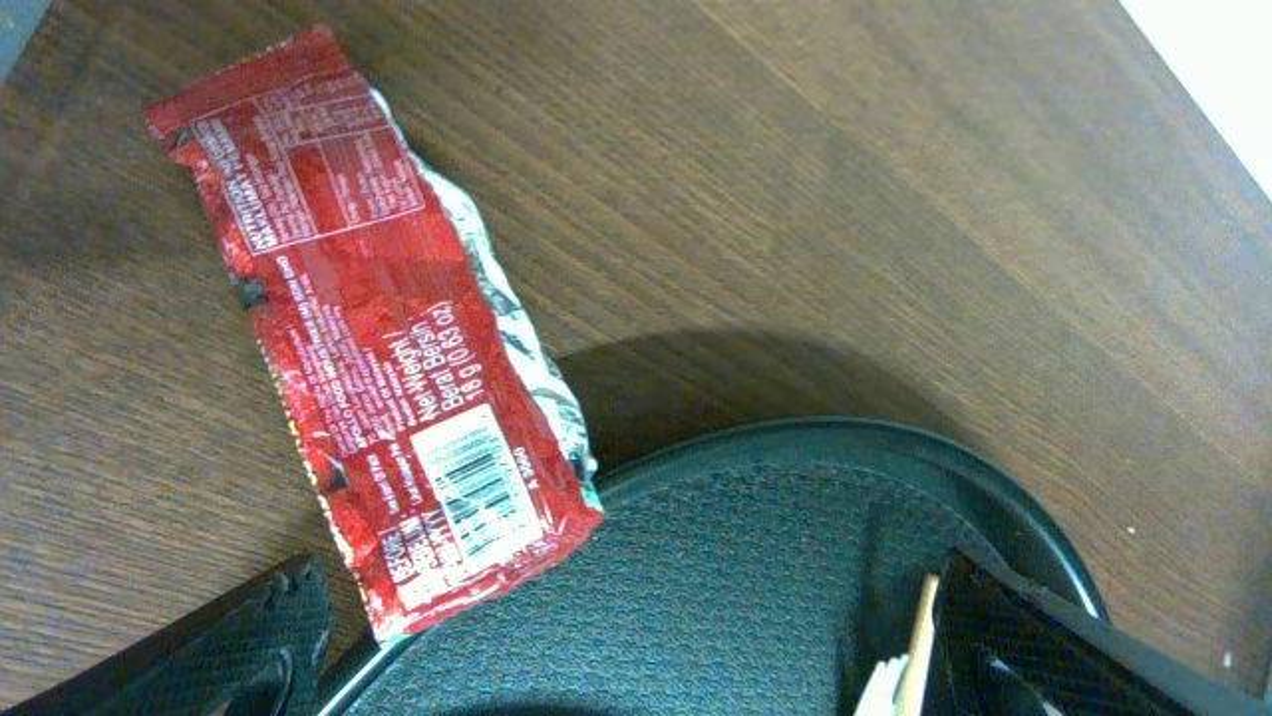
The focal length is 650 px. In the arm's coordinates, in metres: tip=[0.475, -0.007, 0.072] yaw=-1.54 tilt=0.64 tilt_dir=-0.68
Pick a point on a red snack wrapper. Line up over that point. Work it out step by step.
Red snack wrapper: pixel (320, 261)
Going straight down, the gripper lands at: (495, 487)
Gap right in the picture ~ -0.042 m
Gap up in the picture ~ 0.053 m
Picture right, in the arm's axes = (cos(yaw), sin(yaw)) = (cos(-1.54), sin(-1.54)) = (0.031, -1.000)
Picture up, in the arm's axes = (-sin(yaw), cos(yaw)) = (1.000, 0.031)
Move = gap right * picture right + gap up * picture up = -0.042 * (0.031, -1.000) + 0.053 * (1.000, 0.031) = (0.052, 0.044) m
New position = tip + move = (0.475, -0.007) + (0.052, 0.044) = (0.527, 0.037) m
Distance to move = sqrt(0.052**2 + 0.044**2) = 0.068 m
Lined up already (within 0.02 m)? 0.068 >= 0.02, so no
